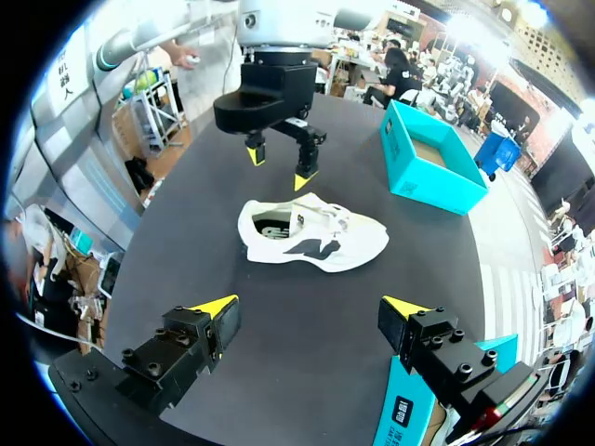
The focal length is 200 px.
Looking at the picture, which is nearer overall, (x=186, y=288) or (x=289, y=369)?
(x=289, y=369)

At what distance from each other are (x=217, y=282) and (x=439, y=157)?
34.58 inches

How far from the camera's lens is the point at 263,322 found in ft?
1.033

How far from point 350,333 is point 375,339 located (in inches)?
2.07

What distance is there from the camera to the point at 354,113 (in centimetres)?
72.0

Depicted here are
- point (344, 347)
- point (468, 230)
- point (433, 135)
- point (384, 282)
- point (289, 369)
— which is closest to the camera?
point (289, 369)

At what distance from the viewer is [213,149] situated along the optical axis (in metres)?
0.515

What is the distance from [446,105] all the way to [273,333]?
4987 mm

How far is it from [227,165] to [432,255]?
0.594 metres

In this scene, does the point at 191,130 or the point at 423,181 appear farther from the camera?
the point at 191,130

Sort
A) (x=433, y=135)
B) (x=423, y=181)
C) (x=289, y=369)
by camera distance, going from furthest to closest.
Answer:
1. (x=433, y=135)
2. (x=423, y=181)
3. (x=289, y=369)

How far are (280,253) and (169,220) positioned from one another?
30.1cm

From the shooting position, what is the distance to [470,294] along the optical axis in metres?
0.381

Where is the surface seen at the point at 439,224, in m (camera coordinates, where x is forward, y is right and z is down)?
(0.477, 0.371, -0.012)

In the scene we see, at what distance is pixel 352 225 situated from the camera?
0.349 m

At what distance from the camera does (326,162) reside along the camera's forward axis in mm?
532

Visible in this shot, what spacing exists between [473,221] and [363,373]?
1.989ft

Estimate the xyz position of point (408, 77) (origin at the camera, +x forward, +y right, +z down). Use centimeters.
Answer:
(121.4, 89.0, -137.4)

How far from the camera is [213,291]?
1.077ft

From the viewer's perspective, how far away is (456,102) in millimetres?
2733

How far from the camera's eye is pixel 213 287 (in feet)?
1.087

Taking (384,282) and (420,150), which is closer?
(384,282)

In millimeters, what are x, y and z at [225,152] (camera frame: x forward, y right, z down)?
(510, -252, -224)
